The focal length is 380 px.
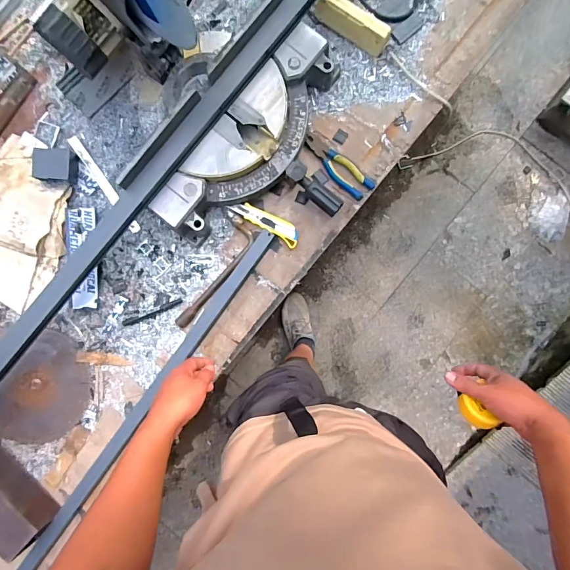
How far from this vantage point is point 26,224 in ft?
2.626

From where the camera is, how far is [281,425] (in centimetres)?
59.5

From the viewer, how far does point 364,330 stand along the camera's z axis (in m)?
1.480

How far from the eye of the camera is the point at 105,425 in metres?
0.791

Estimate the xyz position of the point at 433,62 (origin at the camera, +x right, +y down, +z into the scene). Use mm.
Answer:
(322, -481, 813)

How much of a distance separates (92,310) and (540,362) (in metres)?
1.550

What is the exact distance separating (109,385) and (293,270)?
1.516ft

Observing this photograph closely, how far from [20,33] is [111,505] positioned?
3.161 feet

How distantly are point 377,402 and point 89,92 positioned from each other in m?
1.343

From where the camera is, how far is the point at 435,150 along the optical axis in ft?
5.008

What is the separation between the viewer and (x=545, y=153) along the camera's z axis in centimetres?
153.9

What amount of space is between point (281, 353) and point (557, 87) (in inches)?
62.48

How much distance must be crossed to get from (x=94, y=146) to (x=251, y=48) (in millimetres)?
390

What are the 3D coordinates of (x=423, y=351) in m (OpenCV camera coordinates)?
(0.543, 0.261, 1.470)

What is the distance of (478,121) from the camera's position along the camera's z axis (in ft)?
5.067

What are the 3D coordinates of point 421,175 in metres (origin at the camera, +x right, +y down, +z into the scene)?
(0.554, -0.445, 1.521)

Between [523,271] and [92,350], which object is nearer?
[92,350]

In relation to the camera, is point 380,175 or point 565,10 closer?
point 380,175

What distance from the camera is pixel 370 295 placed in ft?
4.905

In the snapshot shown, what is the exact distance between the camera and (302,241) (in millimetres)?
797
